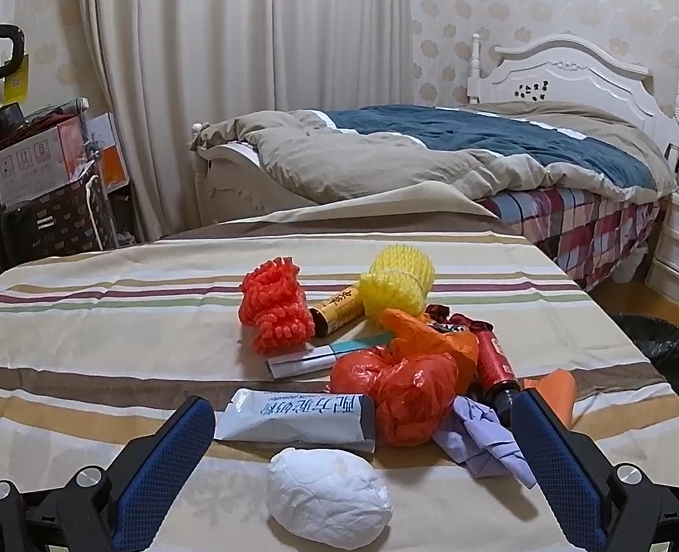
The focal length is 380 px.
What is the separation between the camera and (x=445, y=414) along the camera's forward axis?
0.18 metres

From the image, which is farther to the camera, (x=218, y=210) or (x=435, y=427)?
(x=218, y=210)

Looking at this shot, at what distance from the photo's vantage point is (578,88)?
170.8 centimetres

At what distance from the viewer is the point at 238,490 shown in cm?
16.6

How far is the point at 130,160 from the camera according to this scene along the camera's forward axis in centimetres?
159.8

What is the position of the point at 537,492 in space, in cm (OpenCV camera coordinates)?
(10.3, 11.3, 15.2)

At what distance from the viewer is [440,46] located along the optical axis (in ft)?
7.76

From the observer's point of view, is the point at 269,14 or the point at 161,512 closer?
the point at 161,512

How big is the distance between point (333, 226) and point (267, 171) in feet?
1.38

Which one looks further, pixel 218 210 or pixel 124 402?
pixel 218 210

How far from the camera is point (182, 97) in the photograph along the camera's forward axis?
5.379ft

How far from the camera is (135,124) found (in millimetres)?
1576

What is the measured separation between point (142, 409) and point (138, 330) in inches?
3.86

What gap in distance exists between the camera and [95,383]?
231 millimetres

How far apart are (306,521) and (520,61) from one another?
271.4cm

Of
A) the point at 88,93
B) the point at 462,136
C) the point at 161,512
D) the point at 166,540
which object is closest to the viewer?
the point at 161,512

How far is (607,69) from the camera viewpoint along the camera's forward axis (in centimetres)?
150.0

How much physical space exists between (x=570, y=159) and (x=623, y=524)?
887 mm

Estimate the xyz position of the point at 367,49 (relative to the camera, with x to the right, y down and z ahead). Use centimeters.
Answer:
(16.3, -147.2, 210.9)

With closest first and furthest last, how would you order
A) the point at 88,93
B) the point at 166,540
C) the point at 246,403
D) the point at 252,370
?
the point at 166,540, the point at 246,403, the point at 252,370, the point at 88,93

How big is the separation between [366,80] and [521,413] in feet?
8.21

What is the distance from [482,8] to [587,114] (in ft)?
4.12

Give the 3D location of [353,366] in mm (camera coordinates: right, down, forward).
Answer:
(8, 51, 205)
